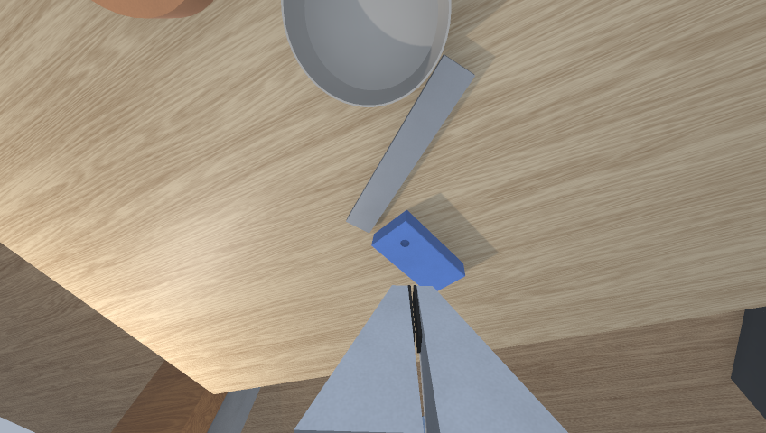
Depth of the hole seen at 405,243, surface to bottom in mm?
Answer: around 5 mm
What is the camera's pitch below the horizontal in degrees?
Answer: around 56°
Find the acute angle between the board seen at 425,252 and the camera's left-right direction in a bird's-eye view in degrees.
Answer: around 45°
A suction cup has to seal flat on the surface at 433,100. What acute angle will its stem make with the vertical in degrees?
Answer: around 0°
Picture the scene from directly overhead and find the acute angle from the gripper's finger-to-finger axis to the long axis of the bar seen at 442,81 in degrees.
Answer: around 62°
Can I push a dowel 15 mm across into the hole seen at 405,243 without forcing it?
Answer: no
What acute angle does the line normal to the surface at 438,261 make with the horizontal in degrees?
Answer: around 90°
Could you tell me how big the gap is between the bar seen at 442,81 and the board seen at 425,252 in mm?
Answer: around 6 mm
